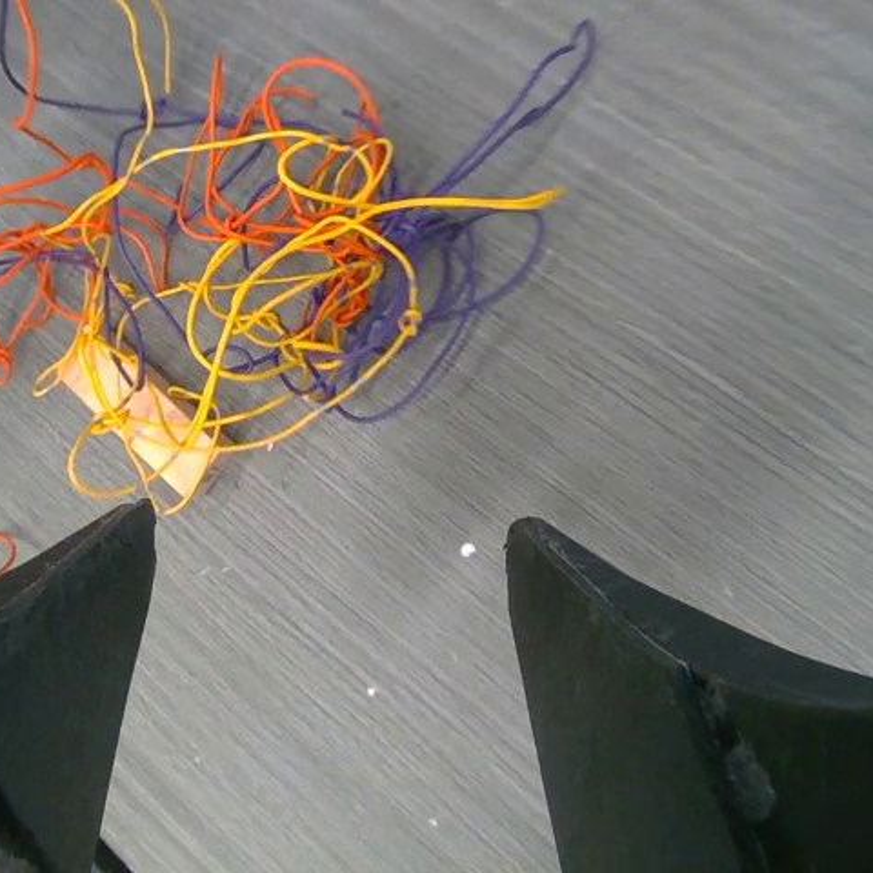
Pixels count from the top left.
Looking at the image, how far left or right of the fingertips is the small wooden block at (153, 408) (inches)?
2.6 inches to the left
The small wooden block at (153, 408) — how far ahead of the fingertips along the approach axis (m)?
0.112 meters
